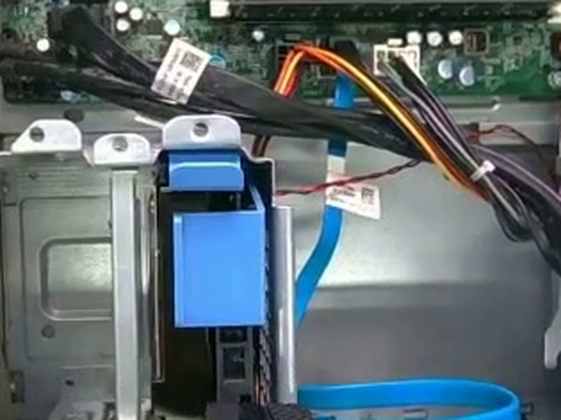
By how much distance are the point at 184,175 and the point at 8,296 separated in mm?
186

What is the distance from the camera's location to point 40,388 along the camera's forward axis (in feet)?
1.01

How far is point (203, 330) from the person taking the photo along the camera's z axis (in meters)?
0.17

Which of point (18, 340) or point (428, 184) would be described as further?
point (428, 184)

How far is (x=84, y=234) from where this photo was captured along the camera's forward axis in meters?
0.31

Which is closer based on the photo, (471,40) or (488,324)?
(471,40)

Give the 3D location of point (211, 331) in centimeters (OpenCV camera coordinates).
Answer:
(-1.6, 2.8, 16.7)

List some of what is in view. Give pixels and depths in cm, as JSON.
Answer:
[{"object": "blue-bracketed silver disk", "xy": [216, 266], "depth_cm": 16.0}, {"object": "grey metal drive cage", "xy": [72, 266], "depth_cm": 30.7}]

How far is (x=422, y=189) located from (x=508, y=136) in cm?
4.4

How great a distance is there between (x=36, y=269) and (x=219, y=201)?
173 millimetres

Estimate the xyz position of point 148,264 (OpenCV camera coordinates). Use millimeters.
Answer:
(-31, 13, 164)

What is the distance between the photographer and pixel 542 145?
0.33 metres

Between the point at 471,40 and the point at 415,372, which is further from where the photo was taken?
the point at 415,372

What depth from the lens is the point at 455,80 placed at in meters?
0.31

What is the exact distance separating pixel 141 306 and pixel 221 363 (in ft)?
0.08

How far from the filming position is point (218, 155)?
15.7 cm

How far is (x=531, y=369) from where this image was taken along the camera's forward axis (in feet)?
1.14

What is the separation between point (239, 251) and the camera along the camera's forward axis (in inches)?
6.33
